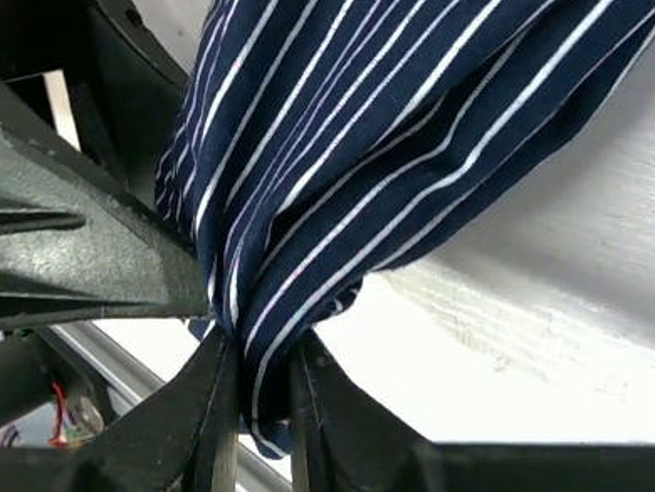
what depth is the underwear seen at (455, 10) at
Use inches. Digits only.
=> 4.2
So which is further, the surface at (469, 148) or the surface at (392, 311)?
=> surface at (392, 311)
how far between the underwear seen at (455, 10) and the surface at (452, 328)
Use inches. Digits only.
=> 3.9
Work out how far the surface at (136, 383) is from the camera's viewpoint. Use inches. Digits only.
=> 15.6
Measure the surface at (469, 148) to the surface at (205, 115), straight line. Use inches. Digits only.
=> 1.9
